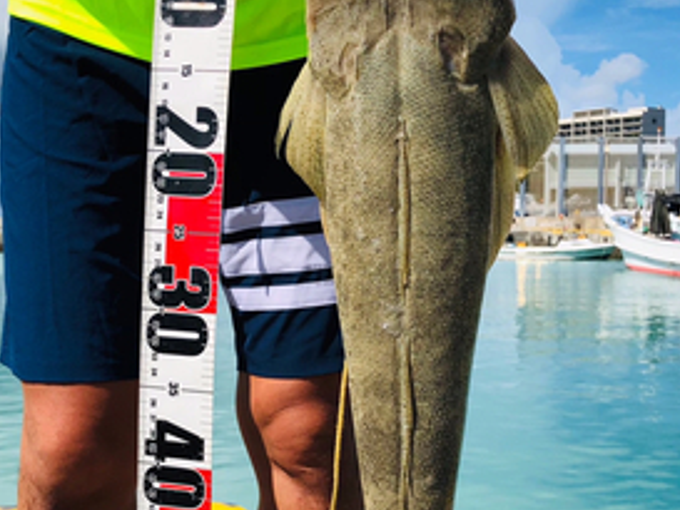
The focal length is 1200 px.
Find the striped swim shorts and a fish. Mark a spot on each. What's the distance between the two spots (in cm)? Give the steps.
Striped swim shorts: pixel (108, 220), depth ≈ 106.3 cm
Fish: pixel (412, 185), depth ≈ 81.6 cm
Gap across the image ≈ 25.7 cm
Depth gap = 106.3 − 81.6 = 24.7 cm
Total distance = √(gap across the image² + depth gap²) = √(25.7² + 24.7²) = 35.6 cm
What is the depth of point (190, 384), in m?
0.97
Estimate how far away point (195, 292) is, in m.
0.96
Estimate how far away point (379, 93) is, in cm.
80.5
